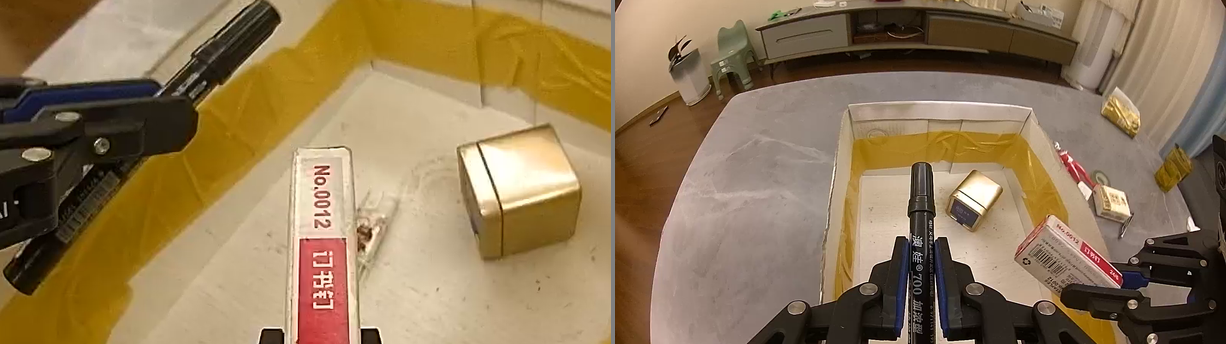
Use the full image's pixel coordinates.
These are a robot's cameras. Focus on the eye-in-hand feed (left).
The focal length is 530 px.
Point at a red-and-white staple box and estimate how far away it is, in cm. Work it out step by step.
Location: (321, 293)
Opposite edges: (287, 307), (357, 307)
Size in the image = 357 - 287 = 70 px
True size ~ 1.4 cm
Distance from the camera = focal length * true size / size in the image = 530 * 1.4 / 70 = 10.6 cm
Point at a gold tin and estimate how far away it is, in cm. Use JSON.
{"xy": [522, 202], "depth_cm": 23.0}
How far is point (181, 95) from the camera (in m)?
0.171
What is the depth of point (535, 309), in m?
0.244
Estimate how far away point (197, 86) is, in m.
0.174
